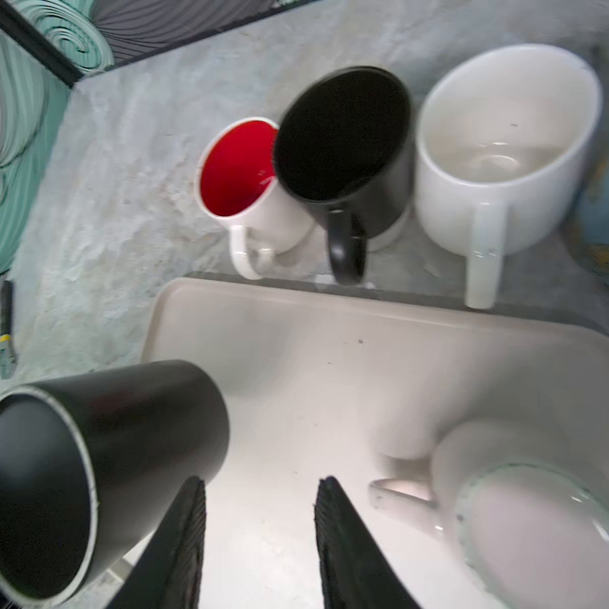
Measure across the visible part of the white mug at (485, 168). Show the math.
Real span ≈ 8.5 cm
Edge pixels: (417, 148), (573, 195)
Apparent span = √((573 − 417)² + (195 − 148)²) = 163 px
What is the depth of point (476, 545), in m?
0.130
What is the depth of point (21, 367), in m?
0.494
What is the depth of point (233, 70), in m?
0.431
